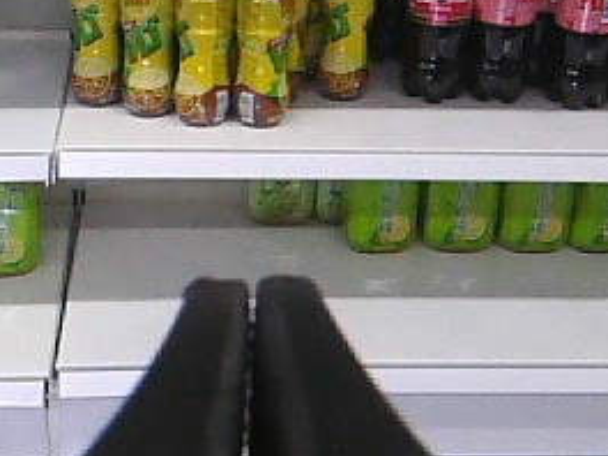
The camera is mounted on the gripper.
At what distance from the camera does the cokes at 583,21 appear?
~4.5 feet

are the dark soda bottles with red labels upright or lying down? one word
upright

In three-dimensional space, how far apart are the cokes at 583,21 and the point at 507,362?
~1.4 feet

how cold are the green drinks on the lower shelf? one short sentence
Can't tell their temperature from the photo.

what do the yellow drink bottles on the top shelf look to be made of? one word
plastic

